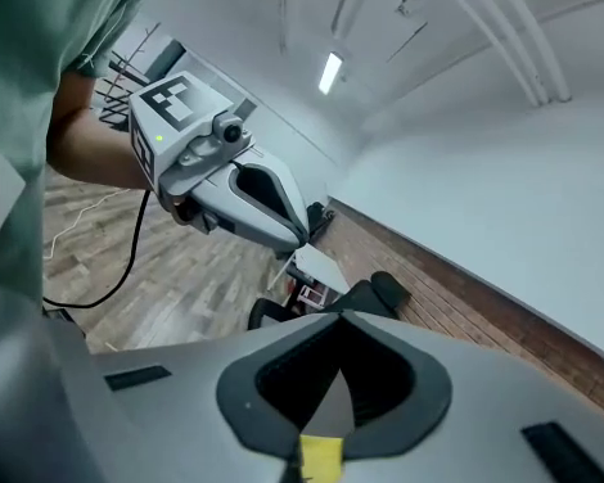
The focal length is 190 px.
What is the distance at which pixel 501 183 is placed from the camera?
68.4 centimetres

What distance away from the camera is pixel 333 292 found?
5.275 ft

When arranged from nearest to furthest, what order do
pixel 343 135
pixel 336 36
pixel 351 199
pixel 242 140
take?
pixel 242 140, pixel 336 36, pixel 351 199, pixel 343 135

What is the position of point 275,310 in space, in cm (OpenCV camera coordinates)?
(-18.2, 45.8, 130.4)

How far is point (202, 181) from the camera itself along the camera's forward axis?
0.527 feet

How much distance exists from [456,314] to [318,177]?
3.631 meters

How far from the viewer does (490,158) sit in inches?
31.56

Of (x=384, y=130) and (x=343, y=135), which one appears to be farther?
(x=343, y=135)

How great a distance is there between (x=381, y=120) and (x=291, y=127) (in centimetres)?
182.7

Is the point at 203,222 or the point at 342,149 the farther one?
the point at 342,149

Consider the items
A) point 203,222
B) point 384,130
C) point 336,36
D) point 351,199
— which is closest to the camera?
point 203,222

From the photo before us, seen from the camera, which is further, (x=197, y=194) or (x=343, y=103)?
(x=343, y=103)

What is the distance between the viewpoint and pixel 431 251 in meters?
1.009

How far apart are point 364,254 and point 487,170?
127.5cm

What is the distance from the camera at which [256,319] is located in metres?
1.157

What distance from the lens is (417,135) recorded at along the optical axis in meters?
1.873

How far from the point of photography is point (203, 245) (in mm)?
2148

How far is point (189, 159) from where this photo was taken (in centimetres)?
15.1

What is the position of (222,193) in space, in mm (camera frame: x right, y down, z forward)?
(-69, -40, 163)

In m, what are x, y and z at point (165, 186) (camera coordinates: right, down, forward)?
(-0.116, -0.042, 0.148)

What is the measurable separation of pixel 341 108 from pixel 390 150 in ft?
6.113

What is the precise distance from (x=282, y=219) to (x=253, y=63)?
4.737 metres

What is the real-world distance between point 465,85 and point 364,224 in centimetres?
187.2
